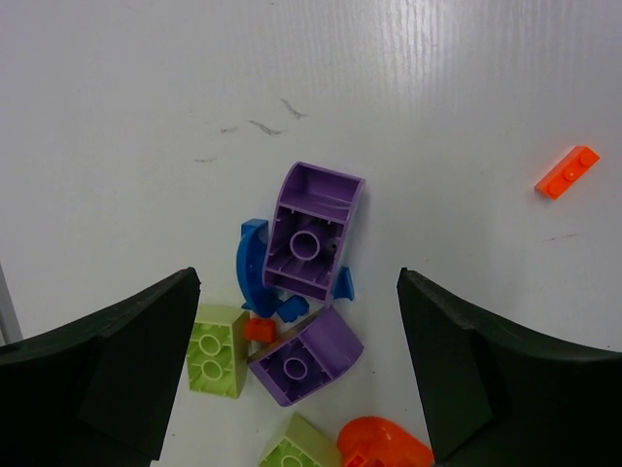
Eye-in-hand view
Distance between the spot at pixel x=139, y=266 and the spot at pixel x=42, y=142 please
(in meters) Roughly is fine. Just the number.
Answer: 0.10
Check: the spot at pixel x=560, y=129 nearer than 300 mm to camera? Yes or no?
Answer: yes
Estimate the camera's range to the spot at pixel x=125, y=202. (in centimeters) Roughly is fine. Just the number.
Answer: 23
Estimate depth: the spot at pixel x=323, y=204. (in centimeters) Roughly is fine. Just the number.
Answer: 17
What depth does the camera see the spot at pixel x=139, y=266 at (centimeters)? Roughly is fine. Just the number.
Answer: 24
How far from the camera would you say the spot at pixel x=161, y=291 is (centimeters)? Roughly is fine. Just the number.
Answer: 12
